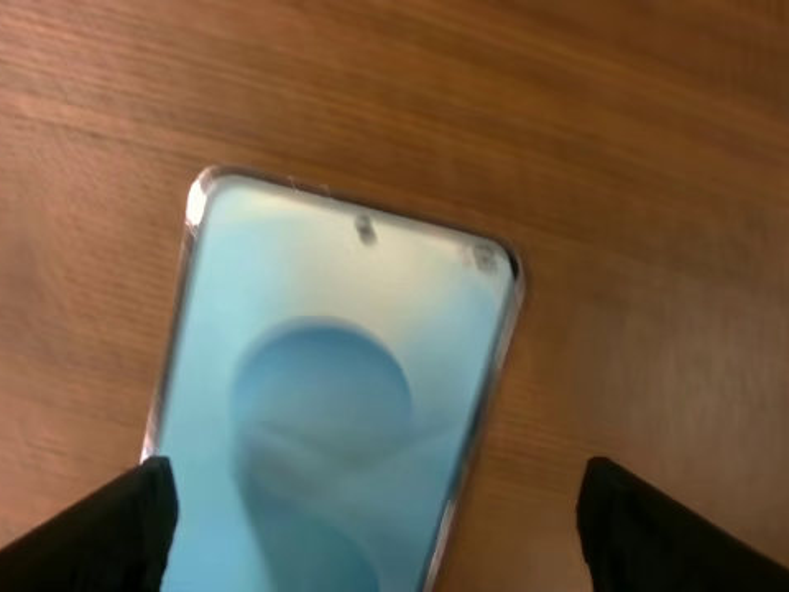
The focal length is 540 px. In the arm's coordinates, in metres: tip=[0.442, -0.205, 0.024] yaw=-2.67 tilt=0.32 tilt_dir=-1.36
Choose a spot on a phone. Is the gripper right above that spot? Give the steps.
Phone: pixel (334, 379)
Going straight down, the gripper lands at: (368, 417)
Error right in the image ≈ -0.008 m
Error up in the image ≈ 0.010 m
Image right, in the arm's axes = (cos(yaw), sin(yaw)) = (cos(-2.67), sin(-2.67)) = (-0.891, -0.454)
Image up, in the arm's axes = (-sin(yaw), cos(yaw)) = (0.454, -0.891)
Move = error right × image right + error up × image up = -0.008 × (-0.891, -0.454) + 0.010 × (0.454, -0.891) = (0.012, -0.005) m
Target = tip + move = (0.442, -0.205) + (0.012, -0.005) = (0.454, -0.210) m
Length of the move = √(0.012² + (-0.005)²) = 0.013 m
Lined up (within 0.02 m)? 0.013 < 0.02, so yes
